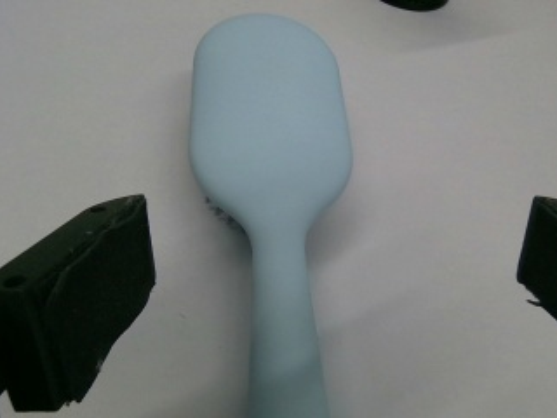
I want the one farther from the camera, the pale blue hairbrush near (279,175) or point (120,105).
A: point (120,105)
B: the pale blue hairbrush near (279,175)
A
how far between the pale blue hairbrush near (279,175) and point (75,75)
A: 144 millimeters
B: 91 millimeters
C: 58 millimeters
A
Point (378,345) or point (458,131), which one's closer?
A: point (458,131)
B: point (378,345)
B
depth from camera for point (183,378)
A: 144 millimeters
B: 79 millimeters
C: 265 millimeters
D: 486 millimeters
A
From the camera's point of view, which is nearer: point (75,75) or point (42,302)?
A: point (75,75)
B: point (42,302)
B
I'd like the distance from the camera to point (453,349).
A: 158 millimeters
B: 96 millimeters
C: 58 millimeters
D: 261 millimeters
A
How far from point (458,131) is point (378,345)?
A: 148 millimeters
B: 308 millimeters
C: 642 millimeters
A
